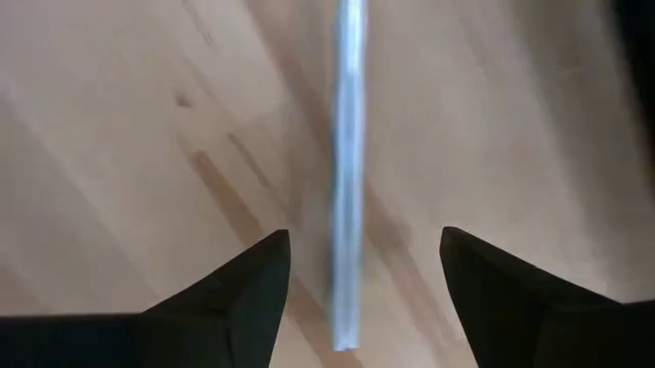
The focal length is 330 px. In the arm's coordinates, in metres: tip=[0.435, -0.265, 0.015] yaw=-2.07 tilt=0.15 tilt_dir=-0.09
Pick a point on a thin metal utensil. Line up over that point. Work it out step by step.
Thin metal utensil: pixel (344, 336)
Spot straight below the gripper: (365, 229)
Offset right in the image ≈ -0.007 m
Offset up in the image ≈ -0.045 m
Image right, in the arm's axes = (cos(yaw), sin(yaw)) = (cos(-2.07), sin(-2.07)) = (-0.479, -0.878)
Image up, in the arm's axes = (-sin(yaw), cos(yaw)) = (0.878, -0.479)
Move = offset right × image right + offset up × image up = -0.007 × (-0.479, -0.878) + (-0.045) × (0.878, -0.479) = (-0.036, 0.028) m
Target = tip + move = (0.435, -0.265) + (-0.036, 0.028) = (0.399, -0.237) m
Length of the move = √((-0.036)² + 0.028²) = 0.046 m
Already lined up (within 0.02 m)? 0.046 ≥ 0.02, so no
